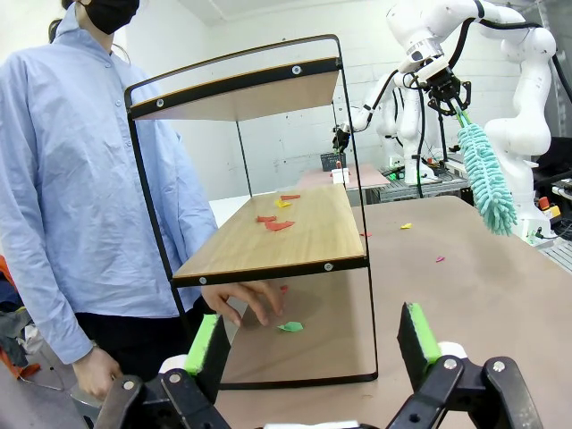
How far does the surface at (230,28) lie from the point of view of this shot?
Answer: about 329.3cm
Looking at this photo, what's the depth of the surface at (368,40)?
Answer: about 325.1cm
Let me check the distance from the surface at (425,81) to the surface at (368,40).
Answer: about 317.7cm
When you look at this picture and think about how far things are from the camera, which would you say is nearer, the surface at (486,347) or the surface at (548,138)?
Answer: the surface at (486,347)
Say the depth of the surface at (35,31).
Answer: about 104.0cm
